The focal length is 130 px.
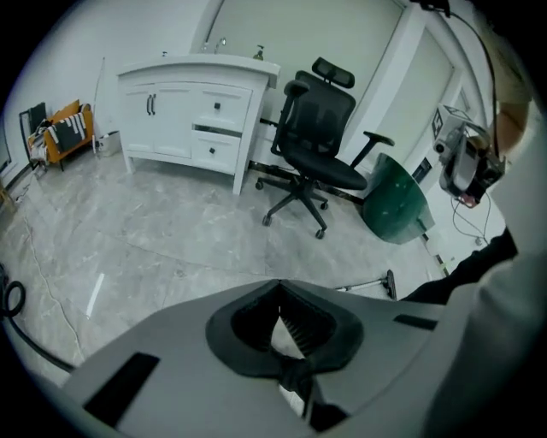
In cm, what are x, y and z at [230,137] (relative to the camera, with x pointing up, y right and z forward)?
(43.6, -24.5, 60.4)

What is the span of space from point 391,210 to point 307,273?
0.971m

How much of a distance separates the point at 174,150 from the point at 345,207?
153.5 centimetres

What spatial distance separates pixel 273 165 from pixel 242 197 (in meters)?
0.517

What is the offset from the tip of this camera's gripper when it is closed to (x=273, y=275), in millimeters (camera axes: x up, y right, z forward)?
(-214, -23, 473)

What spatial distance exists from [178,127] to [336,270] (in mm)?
1231

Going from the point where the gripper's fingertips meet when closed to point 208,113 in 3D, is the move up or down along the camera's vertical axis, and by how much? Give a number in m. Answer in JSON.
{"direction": "up", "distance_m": 0.586}

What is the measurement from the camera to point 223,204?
30.72 inches

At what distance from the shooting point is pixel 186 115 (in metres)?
0.486

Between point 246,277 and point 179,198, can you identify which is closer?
point 246,277

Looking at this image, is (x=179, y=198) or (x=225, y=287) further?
(x=179, y=198)

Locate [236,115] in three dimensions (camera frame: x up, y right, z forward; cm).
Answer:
(51.3, -19.9, 53.0)

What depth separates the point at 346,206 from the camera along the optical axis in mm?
1298

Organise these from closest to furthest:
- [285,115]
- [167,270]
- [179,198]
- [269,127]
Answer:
1. [167,270]
2. [285,115]
3. [179,198]
4. [269,127]

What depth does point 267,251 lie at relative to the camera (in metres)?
0.658

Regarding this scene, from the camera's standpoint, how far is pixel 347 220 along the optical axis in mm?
1115

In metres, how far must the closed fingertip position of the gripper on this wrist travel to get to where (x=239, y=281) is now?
0.488

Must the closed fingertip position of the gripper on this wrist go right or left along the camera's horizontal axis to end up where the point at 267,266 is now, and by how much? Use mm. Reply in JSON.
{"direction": "left", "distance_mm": 48}

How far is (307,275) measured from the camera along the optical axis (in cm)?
63.6

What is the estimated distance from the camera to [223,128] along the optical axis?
22.29 inches

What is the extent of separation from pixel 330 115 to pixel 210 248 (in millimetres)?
1166

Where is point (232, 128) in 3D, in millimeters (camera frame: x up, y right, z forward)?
(467, -224, 574)

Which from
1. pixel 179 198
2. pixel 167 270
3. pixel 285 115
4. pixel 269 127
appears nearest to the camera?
pixel 167 270

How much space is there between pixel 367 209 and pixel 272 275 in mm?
1185

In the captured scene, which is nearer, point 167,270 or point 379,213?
point 167,270

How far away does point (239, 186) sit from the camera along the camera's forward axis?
84.0cm

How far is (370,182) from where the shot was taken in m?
1.143
